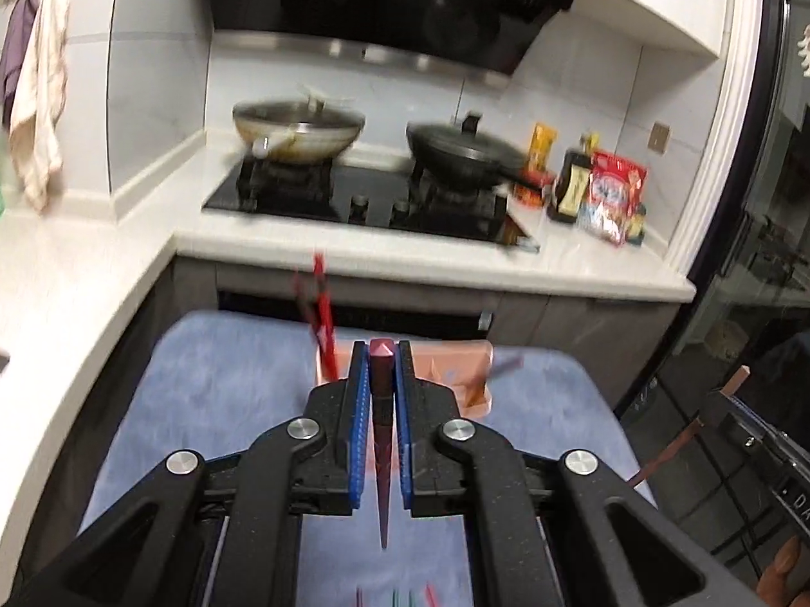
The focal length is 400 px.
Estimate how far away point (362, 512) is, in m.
0.350
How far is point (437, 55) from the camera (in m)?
1.023
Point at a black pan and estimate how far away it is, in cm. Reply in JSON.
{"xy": [468, 161], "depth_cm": 84.7}
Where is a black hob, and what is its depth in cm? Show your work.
Position in the image: (335, 192)
Edges: (225, 177), (507, 212)
Span in pixels = √((507 − 225)² + (212 − 177)²) = 284 px
Actual span ≈ 70.8 cm
Depth = focal length × actual span / span in pixels = 400 × 70.8 / 284 = 99.7 cm
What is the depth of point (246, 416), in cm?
42.9
